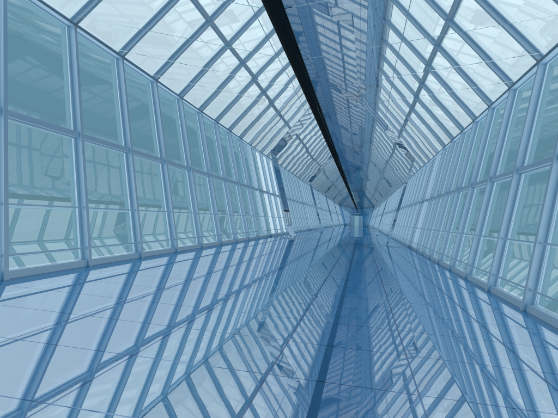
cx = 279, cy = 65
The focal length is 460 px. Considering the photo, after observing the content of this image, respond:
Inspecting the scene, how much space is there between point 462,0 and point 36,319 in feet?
19.9

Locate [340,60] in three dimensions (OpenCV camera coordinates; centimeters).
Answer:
(106, -9, 797)

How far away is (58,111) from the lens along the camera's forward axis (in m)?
41.4

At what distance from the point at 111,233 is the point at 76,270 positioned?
28343mm

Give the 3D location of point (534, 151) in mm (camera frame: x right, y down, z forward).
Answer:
(14051, 4748, 25392)

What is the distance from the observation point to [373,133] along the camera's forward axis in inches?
598

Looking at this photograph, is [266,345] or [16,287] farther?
[16,287]

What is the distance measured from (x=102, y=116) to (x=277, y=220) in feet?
71.3

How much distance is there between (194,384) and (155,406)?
1.35 feet

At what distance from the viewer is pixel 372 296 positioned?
685 cm

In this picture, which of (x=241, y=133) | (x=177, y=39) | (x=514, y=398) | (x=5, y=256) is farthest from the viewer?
(x=241, y=133)

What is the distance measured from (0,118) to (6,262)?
2.01 meters

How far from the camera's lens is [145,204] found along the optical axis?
3170cm

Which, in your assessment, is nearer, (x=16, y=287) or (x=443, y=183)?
(x=16, y=287)

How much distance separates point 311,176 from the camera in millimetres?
35075

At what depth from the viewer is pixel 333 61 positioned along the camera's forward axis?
7.98m

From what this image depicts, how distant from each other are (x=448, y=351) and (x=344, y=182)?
29.9 m

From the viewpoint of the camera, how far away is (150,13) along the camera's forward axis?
737cm

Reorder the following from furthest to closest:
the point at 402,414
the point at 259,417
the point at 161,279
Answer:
the point at 161,279, the point at 402,414, the point at 259,417

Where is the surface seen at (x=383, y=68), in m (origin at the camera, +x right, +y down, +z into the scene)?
(1.98, 0.05, 8.72)

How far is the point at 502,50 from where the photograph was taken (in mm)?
8580

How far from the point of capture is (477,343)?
4.52m

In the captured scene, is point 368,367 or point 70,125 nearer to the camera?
point 368,367
